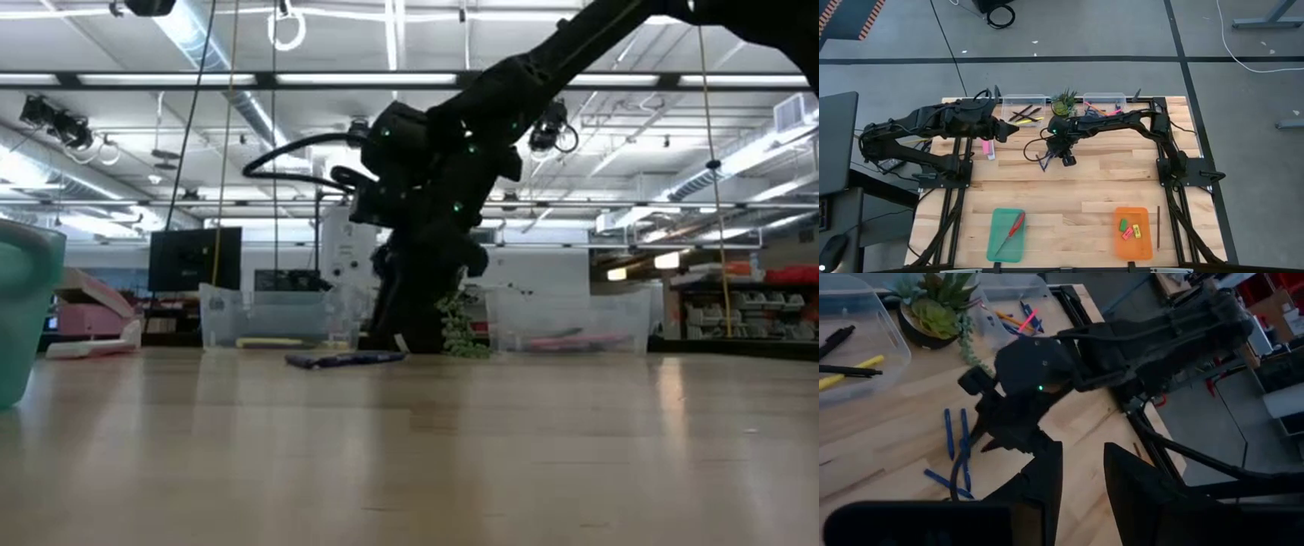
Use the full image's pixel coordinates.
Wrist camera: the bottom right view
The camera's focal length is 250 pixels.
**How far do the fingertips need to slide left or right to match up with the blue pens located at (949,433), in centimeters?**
20.0 cm to the left

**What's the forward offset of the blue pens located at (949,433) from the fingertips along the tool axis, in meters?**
Around 0.273 m

